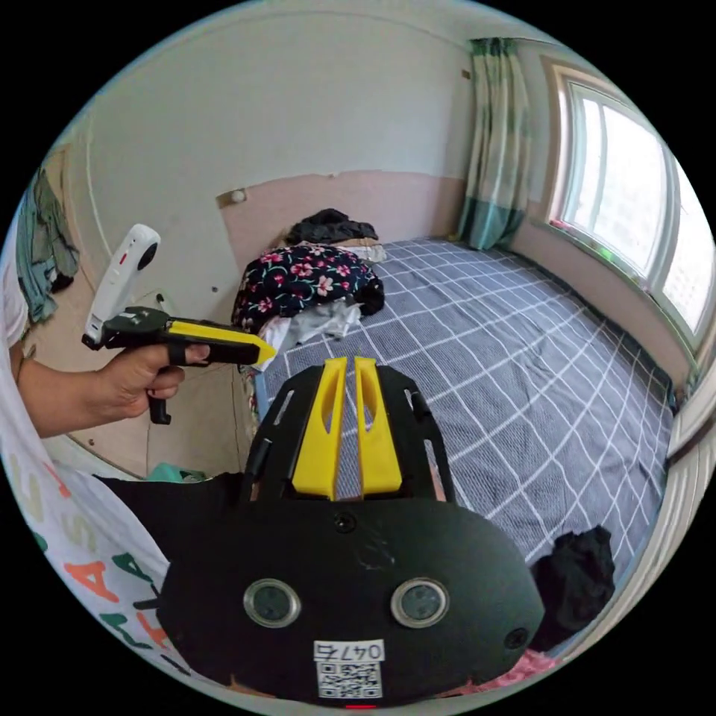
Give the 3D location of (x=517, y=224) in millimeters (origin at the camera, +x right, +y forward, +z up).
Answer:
(1083, 1004, 947)

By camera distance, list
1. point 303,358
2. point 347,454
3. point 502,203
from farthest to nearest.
point 502,203
point 303,358
point 347,454

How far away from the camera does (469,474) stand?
1.241 feet

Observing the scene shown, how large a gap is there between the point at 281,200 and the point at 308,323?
76.5 cm

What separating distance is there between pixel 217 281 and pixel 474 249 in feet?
5.45

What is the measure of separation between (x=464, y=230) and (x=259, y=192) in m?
1.34

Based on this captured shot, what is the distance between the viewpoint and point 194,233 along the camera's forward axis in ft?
2.46

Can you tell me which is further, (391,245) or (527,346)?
(391,245)

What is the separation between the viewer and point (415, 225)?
1.23 m

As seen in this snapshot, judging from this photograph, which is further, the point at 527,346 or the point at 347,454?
the point at 527,346

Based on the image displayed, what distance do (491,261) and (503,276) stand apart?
0.655 ft

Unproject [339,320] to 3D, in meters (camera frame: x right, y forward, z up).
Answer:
(-0.067, 0.671, 0.138)

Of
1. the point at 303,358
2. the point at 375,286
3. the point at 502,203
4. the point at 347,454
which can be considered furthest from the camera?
the point at 502,203

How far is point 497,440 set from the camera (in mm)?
420

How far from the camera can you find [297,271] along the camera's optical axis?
0.62 meters

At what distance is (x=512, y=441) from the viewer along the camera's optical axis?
1.352 feet

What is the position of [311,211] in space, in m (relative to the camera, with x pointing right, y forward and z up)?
(-0.266, 0.945, 0.820)

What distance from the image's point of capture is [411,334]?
658mm

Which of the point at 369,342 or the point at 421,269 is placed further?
the point at 421,269

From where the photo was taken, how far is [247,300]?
595mm

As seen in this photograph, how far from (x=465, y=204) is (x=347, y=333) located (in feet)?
4.41

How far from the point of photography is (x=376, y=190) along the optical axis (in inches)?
38.42

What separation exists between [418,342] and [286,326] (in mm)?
421
